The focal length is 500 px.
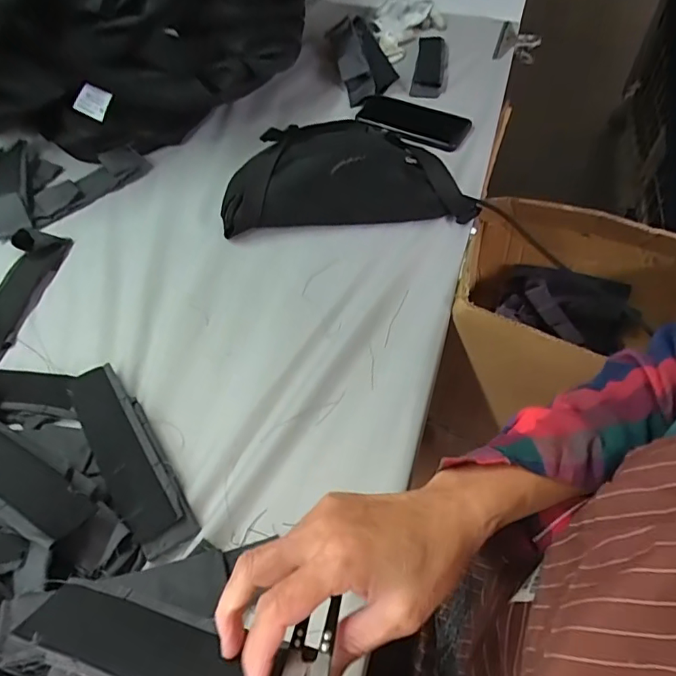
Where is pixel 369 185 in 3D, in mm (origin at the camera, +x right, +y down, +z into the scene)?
(38, -186, 604)

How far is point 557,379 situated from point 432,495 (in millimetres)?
294

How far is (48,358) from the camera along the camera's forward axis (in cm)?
51.5

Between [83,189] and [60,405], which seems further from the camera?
[83,189]

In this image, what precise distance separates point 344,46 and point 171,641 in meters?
0.82

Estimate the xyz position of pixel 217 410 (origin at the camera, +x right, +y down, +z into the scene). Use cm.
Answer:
(-11.8, 7.2, 48.6)

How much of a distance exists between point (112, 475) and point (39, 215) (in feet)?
1.31

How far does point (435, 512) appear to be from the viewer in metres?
0.28

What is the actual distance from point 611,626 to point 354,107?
2.351 ft

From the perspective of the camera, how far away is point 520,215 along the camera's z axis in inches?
34.93

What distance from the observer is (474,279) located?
111.5cm

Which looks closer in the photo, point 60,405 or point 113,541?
point 113,541

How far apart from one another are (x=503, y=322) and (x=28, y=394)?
0.48 m

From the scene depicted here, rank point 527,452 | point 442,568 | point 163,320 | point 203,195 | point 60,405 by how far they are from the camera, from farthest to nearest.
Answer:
point 203,195 > point 163,320 > point 60,405 > point 527,452 > point 442,568

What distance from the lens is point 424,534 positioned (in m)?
0.26

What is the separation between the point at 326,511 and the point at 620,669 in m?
0.15

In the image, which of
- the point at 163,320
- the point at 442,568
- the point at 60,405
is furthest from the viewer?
the point at 163,320

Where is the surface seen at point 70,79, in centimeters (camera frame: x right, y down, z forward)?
(-34.8, -33.5, 64.4)

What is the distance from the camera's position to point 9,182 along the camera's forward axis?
0.67 m

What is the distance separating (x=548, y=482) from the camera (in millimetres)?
298

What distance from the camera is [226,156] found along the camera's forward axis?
25.64 inches

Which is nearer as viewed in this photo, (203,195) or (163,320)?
(163,320)

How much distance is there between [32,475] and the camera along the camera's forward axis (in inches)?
15.35
